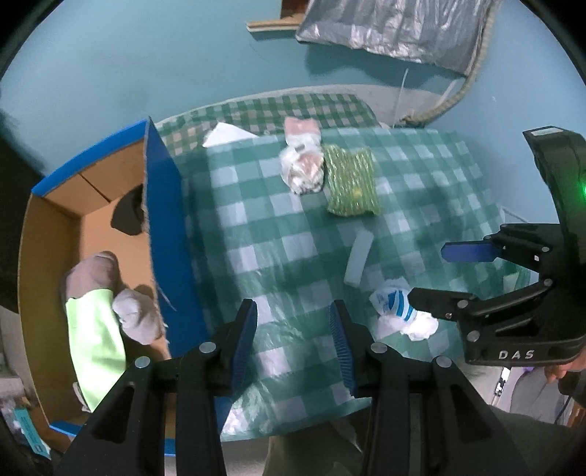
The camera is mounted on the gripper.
depth gap the spot at pixel (x=418, y=91) vs the spot at pixel (x=137, y=98): 34.0 cm
direct distance the spot at pixel (x=370, y=287)–the spot at pixel (x=226, y=229): 18.7 cm
the spot at pixel (x=418, y=91)–the spot at pixel (x=137, y=98) distance: 131.4 cm
the spot at pixel (x=370, y=287) camera depth: 25.5 cm
the spot at pixel (x=226, y=229) distance from lens: 26.1 cm
